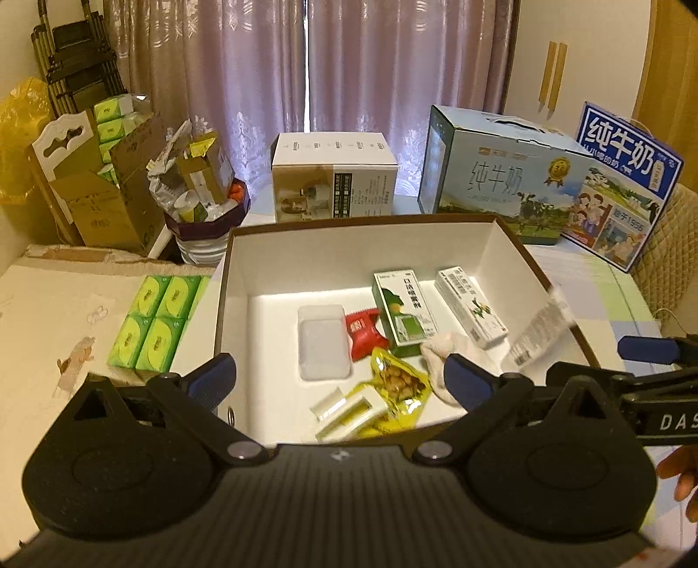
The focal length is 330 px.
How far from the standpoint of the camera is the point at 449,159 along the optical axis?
1.401ft

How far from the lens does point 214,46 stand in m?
1.089

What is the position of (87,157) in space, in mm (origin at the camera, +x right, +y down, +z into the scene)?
(-930, -440, 866)

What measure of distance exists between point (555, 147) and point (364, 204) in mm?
326

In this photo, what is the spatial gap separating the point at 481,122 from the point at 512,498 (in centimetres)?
50.8

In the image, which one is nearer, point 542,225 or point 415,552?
point 415,552

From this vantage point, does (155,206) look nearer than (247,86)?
Yes

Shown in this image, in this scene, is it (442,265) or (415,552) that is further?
(442,265)

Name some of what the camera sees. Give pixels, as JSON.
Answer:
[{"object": "pale wardrobe door", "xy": [580, 57]}]

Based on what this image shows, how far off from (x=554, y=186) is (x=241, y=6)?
135.4 cm

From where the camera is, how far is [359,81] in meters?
1.186

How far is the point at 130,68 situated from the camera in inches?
45.05

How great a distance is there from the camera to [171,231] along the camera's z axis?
100.5 centimetres

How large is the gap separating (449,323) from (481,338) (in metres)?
0.053

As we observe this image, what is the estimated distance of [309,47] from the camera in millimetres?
1073

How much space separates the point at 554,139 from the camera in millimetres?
423

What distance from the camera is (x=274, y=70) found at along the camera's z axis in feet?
3.890

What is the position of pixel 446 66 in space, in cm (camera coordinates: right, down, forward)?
(43.2, -86.1, 107.7)
